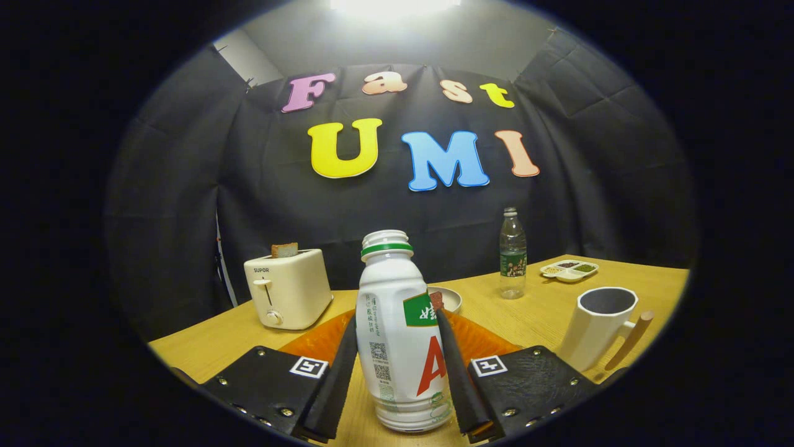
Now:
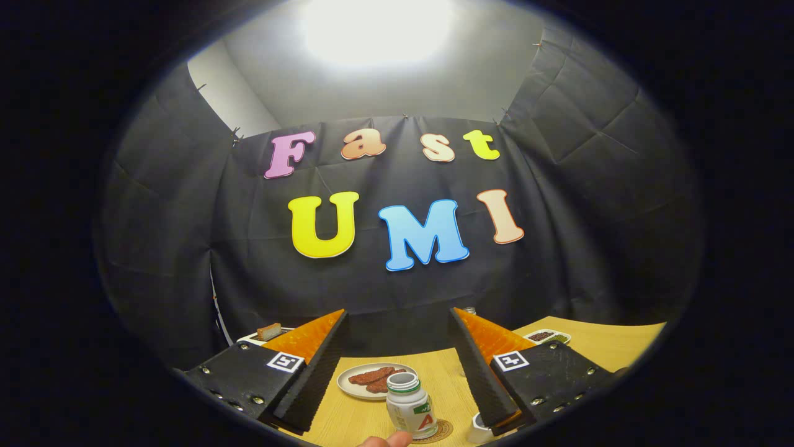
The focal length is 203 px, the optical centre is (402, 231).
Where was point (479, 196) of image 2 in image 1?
[497, 133]
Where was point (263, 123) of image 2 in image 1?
[272, 77]
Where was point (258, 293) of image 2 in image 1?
[269, 222]
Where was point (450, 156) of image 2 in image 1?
[468, 99]
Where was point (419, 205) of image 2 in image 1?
[440, 134]
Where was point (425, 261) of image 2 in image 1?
[448, 183]
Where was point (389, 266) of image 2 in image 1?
[412, 185]
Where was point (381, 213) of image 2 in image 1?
[404, 137]
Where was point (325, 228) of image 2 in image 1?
[347, 149]
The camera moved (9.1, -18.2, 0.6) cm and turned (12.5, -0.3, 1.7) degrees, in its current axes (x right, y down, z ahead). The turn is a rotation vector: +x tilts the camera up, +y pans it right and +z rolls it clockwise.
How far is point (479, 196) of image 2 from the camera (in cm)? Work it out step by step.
In image 1: (497, 133)
Lens distortion: too large to triangulate
Depth by eye ~ 91.8 cm
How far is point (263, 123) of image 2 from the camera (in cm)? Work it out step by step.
In image 1: (272, 77)
Lens distortion: too large to triangulate
Depth by eye ~ 147.1 cm
